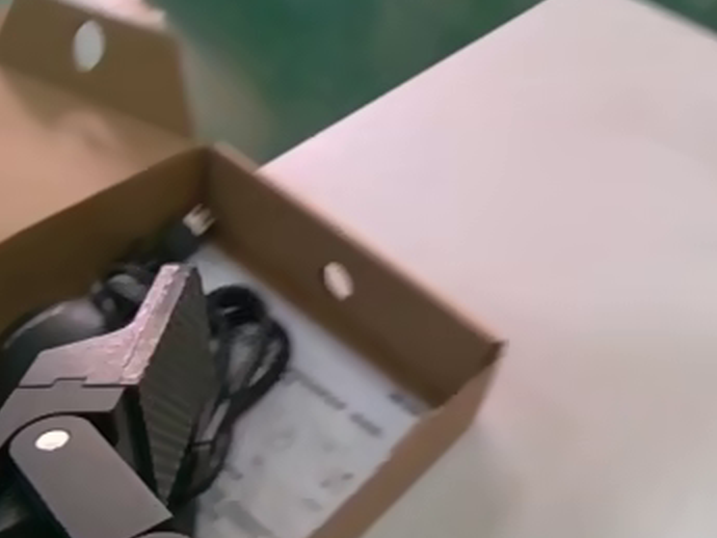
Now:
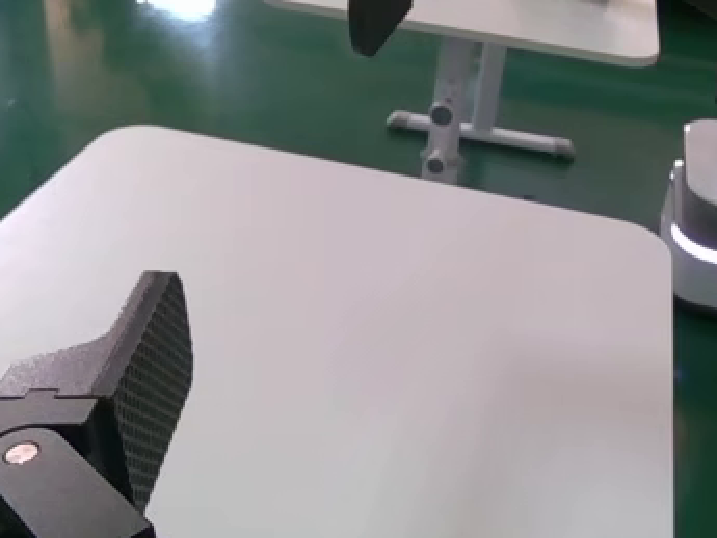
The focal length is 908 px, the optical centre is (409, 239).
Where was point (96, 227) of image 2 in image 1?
[557, 95]
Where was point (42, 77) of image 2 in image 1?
out of view
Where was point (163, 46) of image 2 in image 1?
out of view
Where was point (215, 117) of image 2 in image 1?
hidden
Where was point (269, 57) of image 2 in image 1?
out of view
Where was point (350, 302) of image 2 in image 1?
out of view
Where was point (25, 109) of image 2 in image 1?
out of view
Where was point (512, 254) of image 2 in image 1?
out of view
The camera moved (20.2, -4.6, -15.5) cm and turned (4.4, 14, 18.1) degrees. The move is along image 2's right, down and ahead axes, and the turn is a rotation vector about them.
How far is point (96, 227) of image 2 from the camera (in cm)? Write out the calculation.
In image 1: (557, 95)
Lens distortion: small
Without the rotation = (557, 95) rotated by (-4.4, -14, -18.1) degrees = (296, 162)
Disparity in x = 296 − 96 = 200 px
Pixels from centre = 296 − 409 = -113 px
Depth = (focal length × move right − pixels from centre × move ahead) ÷ disparity = (908 × 20.2 − (-113) × (-15.5)) ÷ 200 = (18341.6 − 1751.5) ÷ 200 = 16590.1 ÷ 200 = 83.0 cm
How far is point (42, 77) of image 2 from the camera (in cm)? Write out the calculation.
In image 1: out of view, so can't triangulate
Estimated depth ≈ 285.1 cm
